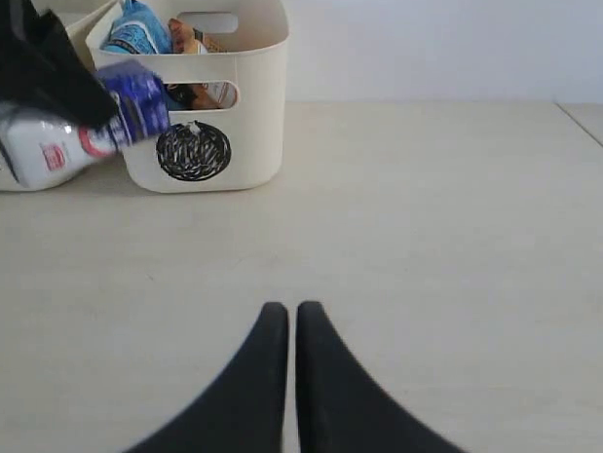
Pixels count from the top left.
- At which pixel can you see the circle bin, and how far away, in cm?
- [244, 110], 42.3 cm
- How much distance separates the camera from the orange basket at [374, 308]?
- I can't answer that: there isn't an orange basket in the photo.
